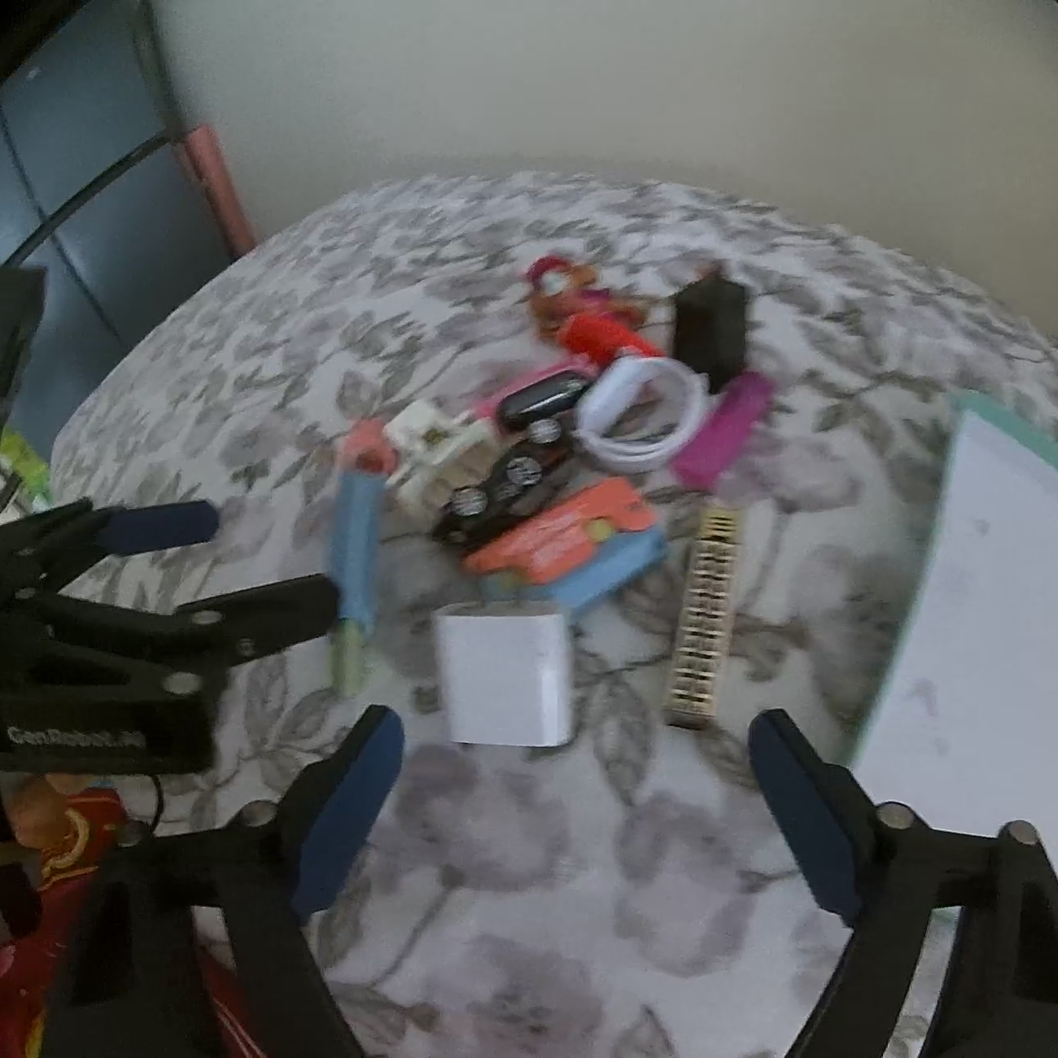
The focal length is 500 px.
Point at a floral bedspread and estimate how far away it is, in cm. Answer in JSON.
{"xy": [605, 894], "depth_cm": 13.7}
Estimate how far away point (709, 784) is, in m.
0.151
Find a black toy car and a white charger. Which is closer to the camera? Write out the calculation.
Black toy car: pixel (519, 483), depth ≈ 18.9 cm
White charger: pixel (501, 655), depth ≈ 14.4 cm
Depths: 14.4 < 18.9
Answer: white charger
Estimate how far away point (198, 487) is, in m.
0.265
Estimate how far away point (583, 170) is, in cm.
47.7
